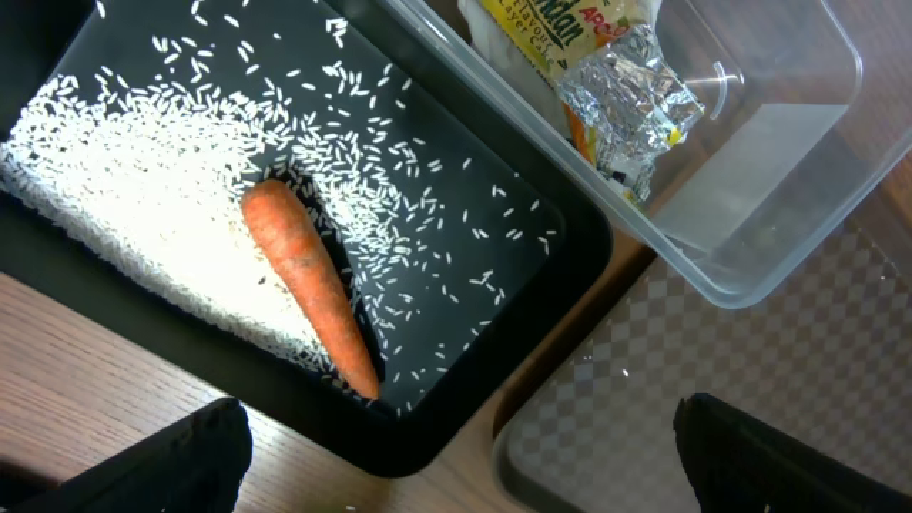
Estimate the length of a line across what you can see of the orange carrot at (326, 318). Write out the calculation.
Physical span ≈ 13.0 cm
Opposite edges: (259, 184), (365, 396)
Span in the image = sqrt((365 - 259)^2 + (396 - 184)^2) = 237 px
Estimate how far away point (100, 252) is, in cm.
23.5
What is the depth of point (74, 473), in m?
0.275
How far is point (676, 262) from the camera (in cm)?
18.4
